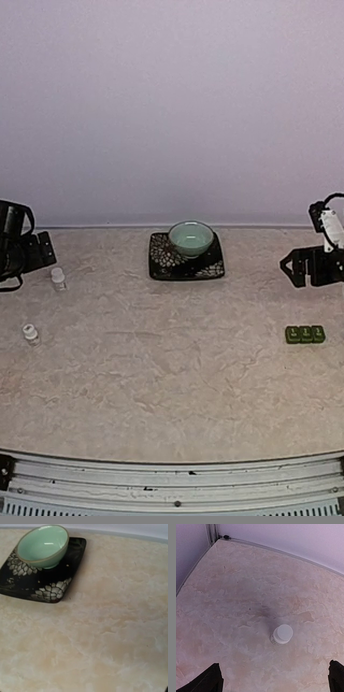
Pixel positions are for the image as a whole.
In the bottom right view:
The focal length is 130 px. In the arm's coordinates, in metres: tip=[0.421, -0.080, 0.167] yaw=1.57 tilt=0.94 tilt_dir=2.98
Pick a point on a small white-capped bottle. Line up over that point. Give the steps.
Small white-capped bottle: pixel (282, 634)
Going straight down, the gripper lands at: (258, 668)
Gap right in the picture ≈ 0.034 m
Gap up in the picture ≈ 0.059 m
Picture right, in the arm's axes = (cos(yaw), sin(yaw)) = (cos(1.57), sin(1.57)) = (0.001, 1.000)
Picture up, in the arm's axes = (-sin(yaw), cos(yaw)) = (-1.000, 0.001)
Move = gap right · picture right + gap up · picture up = 0.034 · (0.001, 1.000) + 0.059 · (-1.000, 0.001) = (-0.059, 0.034) m
Goal = tip + move = (0.421, -0.080) + (-0.059, 0.034) = (0.362, -0.046) m
Length of the move = √((-0.059)² + 0.034²) = 0.068 m
Lined up before moving (within 0.02 m)? 0.068 ≥ 0.02, so no
